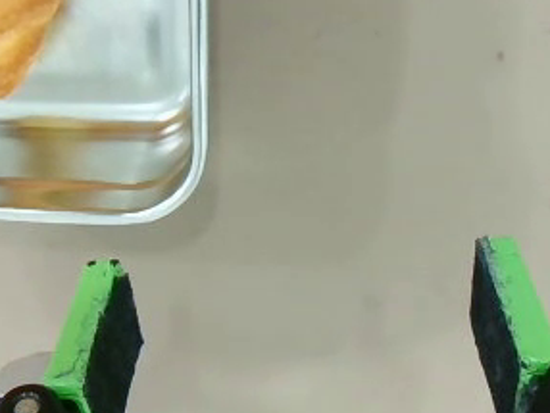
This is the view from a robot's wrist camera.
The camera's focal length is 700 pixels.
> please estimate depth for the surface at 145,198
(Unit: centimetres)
22.8 centimetres.
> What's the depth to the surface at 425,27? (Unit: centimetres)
24.1 centimetres, roughly.
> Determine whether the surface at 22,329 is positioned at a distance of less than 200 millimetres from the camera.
No.
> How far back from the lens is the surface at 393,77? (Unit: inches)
The depth is 9.9 inches.
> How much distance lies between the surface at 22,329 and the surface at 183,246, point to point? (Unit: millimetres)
It's about 103 millimetres.
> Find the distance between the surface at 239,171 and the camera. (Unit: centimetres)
About 27.6 centimetres from the camera.
